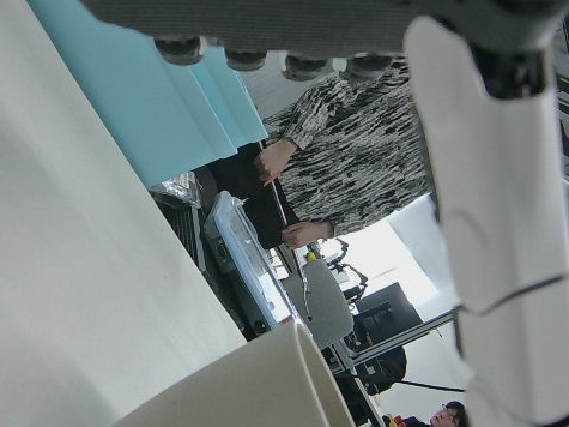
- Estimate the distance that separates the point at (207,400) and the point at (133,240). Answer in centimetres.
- 23.3 cm
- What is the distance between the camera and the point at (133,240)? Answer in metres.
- 0.406 m
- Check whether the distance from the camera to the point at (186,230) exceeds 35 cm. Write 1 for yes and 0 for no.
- 1
